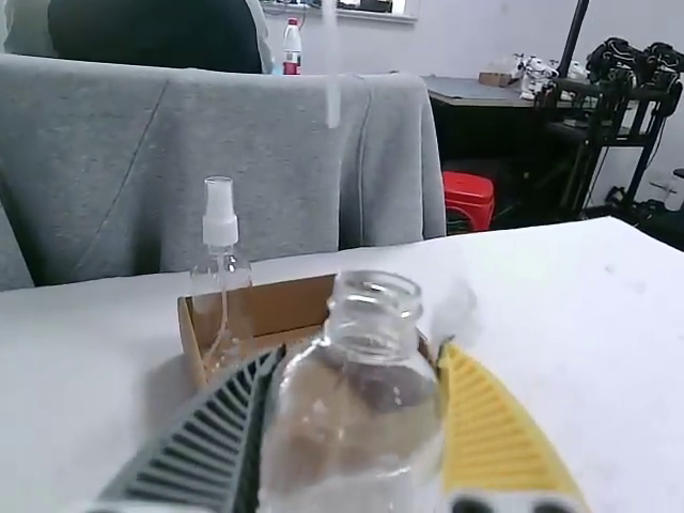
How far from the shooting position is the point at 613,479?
0.293m

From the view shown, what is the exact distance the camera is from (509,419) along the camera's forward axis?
0.090m

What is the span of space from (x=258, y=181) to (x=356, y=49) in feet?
6.277

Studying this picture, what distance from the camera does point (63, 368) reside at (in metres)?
0.352

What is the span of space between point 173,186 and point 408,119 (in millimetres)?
256

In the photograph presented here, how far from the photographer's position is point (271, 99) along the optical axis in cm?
46.1

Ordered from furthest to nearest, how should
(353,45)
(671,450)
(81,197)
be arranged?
(353,45) → (81,197) → (671,450)

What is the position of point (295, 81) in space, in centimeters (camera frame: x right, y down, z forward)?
(-3.6, -16.3, 46.3)

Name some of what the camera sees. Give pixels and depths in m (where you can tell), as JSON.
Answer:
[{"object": "bottle", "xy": [358, 426], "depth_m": 0.101}, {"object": "cardboard box", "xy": [281, 309]}]

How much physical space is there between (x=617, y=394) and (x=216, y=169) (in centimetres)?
38.7

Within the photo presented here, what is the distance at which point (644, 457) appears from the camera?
0.308 metres

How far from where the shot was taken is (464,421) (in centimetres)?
9.1

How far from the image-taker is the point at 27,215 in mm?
449

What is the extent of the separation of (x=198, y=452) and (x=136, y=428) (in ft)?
0.873

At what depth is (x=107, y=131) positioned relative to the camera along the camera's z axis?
428 mm

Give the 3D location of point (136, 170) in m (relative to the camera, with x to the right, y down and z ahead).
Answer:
(-0.182, -0.076, 0.448)

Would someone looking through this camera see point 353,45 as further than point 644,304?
Yes

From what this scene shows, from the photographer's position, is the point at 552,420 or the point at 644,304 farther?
the point at 644,304
